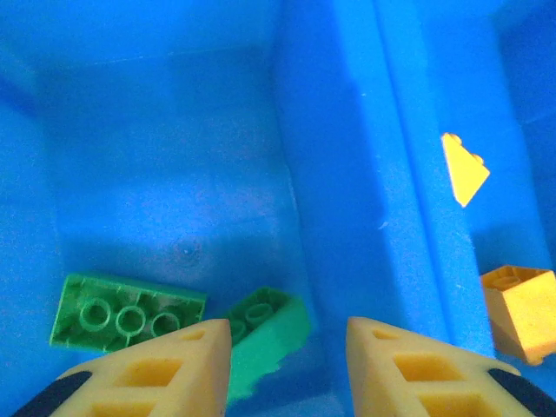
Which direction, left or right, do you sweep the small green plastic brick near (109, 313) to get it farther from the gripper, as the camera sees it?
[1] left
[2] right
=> [1] left
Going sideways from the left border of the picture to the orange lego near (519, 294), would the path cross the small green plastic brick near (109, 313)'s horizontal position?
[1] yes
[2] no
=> [1] yes
